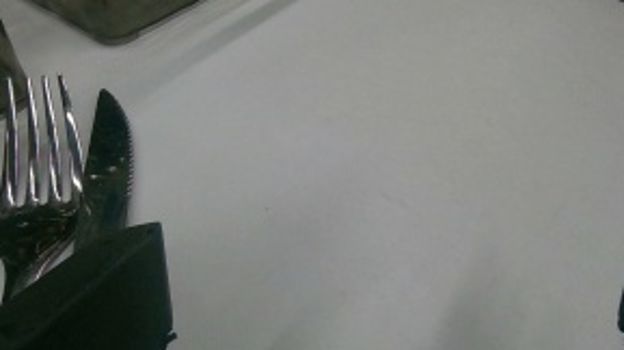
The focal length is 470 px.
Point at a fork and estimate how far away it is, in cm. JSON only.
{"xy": [35, 214], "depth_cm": 14.2}
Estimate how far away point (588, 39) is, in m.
0.260
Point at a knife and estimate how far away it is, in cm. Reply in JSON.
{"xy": [102, 210], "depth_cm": 14.6}
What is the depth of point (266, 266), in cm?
14.6
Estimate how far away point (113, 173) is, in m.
0.155
